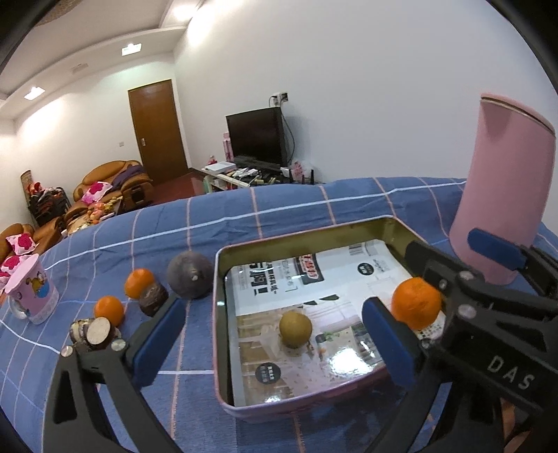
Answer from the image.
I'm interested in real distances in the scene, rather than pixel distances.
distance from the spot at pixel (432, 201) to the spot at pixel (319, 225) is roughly 0.19 metres
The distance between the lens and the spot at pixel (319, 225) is 0.25 metres.
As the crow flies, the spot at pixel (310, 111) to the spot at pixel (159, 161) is 3.45 metres.
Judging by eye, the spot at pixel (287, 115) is 1.40 metres from the camera.
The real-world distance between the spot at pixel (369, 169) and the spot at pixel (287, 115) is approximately 0.76 metres.
